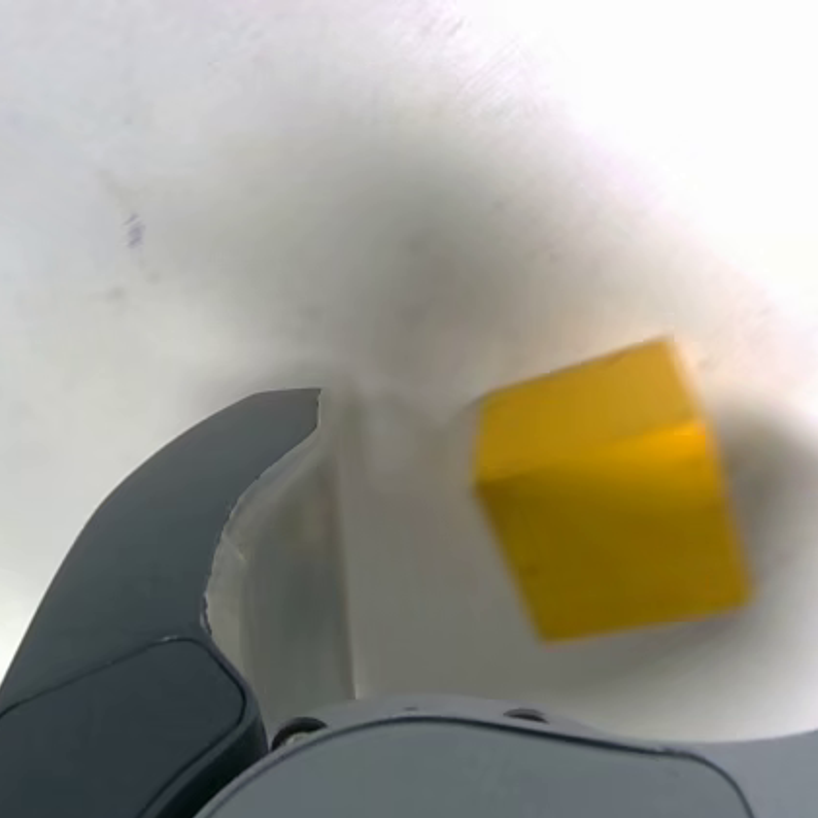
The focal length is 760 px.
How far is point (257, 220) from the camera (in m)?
0.162
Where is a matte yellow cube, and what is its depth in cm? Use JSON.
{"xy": [597, 471], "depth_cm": 13.4}
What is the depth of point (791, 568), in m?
0.174
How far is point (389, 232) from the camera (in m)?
0.157
